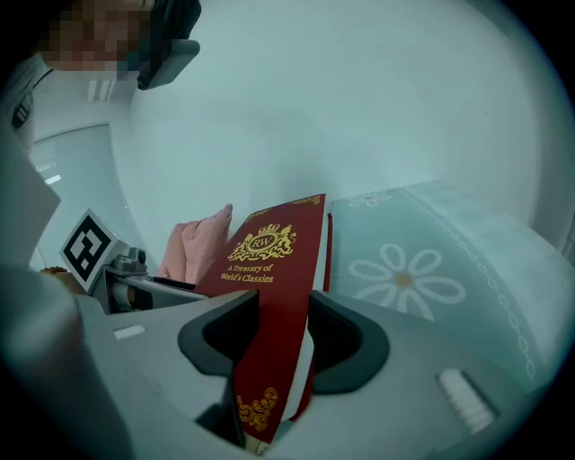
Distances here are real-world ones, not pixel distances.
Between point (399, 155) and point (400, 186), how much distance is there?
0.386 feet

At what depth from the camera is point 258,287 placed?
4.63 inches

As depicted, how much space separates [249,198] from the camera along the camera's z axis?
698 millimetres

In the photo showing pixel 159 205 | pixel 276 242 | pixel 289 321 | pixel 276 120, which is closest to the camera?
pixel 289 321

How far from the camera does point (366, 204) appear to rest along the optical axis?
0.425m

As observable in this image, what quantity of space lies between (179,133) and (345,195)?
109.9 cm

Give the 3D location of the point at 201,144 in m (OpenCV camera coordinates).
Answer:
(-0.485, -0.491, 0.651)

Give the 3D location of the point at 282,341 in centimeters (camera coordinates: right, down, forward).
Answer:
(-0.1, 8.3, 8.1)

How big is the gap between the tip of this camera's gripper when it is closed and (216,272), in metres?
0.089

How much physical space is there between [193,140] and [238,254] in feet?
2.984

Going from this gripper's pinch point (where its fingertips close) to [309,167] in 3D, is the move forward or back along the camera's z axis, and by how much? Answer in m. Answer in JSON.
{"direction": "forward", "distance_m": 0.423}

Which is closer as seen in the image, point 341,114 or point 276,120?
point 341,114

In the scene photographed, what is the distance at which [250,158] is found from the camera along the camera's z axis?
60.1cm

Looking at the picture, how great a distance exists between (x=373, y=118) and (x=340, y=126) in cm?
12.9

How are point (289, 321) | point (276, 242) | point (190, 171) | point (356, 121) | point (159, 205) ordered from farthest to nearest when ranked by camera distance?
1. point (159, 205)
2. point (190, 171)
3. point (356, 121)
4. point (276, 242)
5. point (289, 321)

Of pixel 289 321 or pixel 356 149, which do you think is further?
pixel 356 149

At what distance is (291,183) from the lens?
1.930 ft

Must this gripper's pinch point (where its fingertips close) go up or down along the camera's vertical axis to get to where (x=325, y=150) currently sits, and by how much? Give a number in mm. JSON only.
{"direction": "up", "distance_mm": 356}

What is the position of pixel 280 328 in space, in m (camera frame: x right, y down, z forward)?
(-0.003, 0.076, 0.089)

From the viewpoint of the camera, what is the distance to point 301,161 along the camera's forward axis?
530 mm

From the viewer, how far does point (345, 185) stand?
0.509 m

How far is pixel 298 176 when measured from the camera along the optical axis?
22.12 inches

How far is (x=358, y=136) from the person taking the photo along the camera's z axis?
0.410 meters

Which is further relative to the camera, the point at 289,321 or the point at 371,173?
the point at 371,173

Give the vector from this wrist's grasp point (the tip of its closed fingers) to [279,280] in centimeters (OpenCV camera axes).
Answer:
(0.3, -0.6, 0.9)

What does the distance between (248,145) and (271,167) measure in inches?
6.39

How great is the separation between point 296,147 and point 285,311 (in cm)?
57.4
